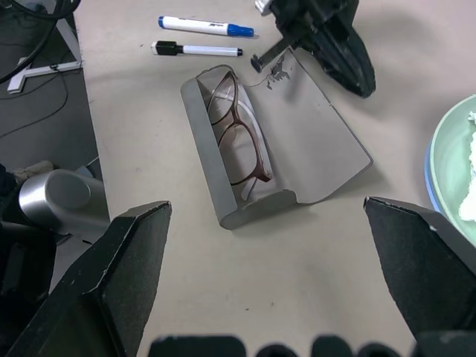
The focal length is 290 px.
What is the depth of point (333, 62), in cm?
23.3
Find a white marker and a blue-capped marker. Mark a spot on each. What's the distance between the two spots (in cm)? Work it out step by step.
White marker: at (161, 47), depth: about 34.4 cm
Blue-capped marker: at (169, 22), depth: about 37.1 cm
Difference in the image plane: about 4.5 cm
Depth difference = 37.1 - 34.4 = 2.7 cm
Total distance = sqrt(difference in the image plane^2 + depth difference^2) = sqrt(4.5^2 + 2.7^2) = 5.2 cm
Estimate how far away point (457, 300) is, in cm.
6.2
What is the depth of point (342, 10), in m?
0.22
